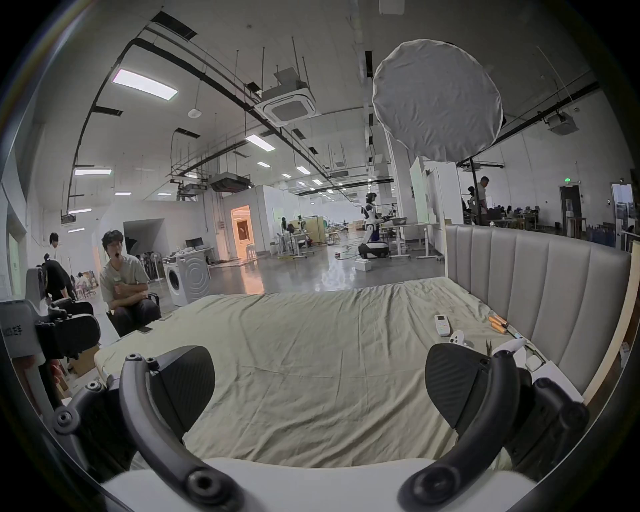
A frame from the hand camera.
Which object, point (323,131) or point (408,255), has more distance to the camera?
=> point (323,131)
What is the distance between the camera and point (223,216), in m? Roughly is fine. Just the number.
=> 7.7
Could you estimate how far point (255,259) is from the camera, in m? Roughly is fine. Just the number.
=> 7.2
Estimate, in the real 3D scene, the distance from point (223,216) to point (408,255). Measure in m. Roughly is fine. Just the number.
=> 7.6
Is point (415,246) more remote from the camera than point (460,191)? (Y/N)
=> Y.
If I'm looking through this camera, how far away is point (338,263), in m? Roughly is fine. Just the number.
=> 4.5
